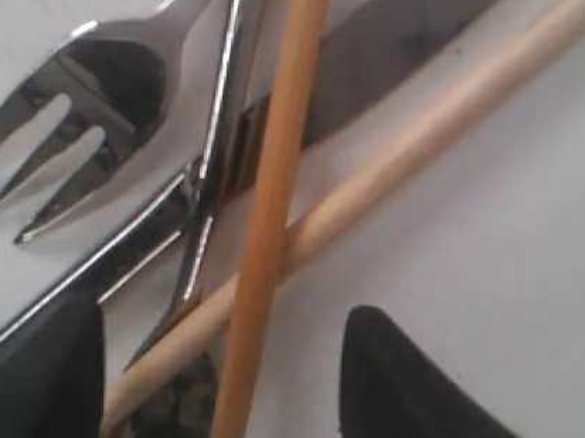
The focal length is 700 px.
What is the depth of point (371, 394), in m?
0.12
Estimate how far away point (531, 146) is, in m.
0.15
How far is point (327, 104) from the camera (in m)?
0.14
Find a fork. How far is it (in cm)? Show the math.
Pixel: (115, 68)
Endpoints: (69, 37), (159, 126)
Span in the image = √((159 - 69)² + (126 - 37)²) = 127 px
Physical span ≈ 2.3 cm
Depth = focal length × physical span / span in the image = 700 × 2.3 / 127 = 12.7 cm
